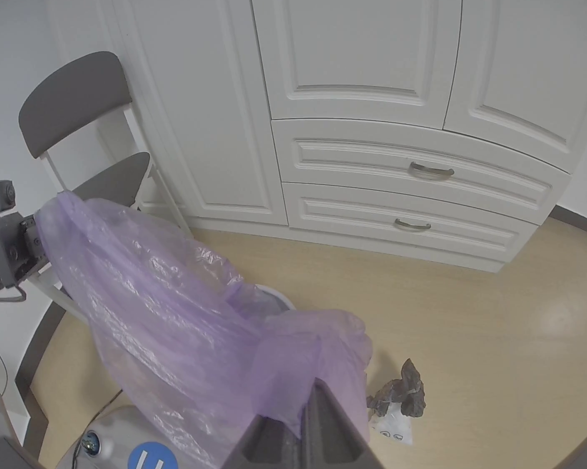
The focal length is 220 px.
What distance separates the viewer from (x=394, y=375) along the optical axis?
17.68 inches

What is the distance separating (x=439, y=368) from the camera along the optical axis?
0.44 metres

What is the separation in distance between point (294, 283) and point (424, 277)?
44.3 cm

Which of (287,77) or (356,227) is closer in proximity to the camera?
(287,77)

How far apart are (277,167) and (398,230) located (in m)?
0.41

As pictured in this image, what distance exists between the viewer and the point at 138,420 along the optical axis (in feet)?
0.78

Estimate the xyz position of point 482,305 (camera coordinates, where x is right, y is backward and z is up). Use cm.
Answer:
(62.2, -53.8, -20.9)

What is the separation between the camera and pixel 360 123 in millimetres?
460

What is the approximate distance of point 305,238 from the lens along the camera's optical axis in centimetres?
80.4

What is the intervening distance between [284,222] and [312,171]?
0.23 metres

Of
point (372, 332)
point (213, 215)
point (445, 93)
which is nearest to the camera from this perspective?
point (445, 93)

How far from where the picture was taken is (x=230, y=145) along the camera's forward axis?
60.2 centimetres

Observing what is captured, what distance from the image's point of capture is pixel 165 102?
0.54 meters

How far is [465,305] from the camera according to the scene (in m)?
0.55

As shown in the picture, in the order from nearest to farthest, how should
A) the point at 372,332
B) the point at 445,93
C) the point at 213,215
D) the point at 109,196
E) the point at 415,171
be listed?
the point at 445,93
the point at 109,196
the point at 415,171
the point at 372,332
the point at 213,215

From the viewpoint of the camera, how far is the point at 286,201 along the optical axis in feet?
2.28

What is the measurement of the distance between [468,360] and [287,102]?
820 mm

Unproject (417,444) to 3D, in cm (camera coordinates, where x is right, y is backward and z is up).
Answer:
(29.6, -31.3, -48.0)

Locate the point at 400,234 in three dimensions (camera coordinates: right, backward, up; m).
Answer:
(0.337, -0.642, 0.007)

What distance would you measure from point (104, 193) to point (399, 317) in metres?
0.84

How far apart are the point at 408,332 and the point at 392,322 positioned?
0.05 meters

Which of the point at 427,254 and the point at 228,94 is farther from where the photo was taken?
the point at 427,254

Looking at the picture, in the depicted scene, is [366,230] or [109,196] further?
[366,230]
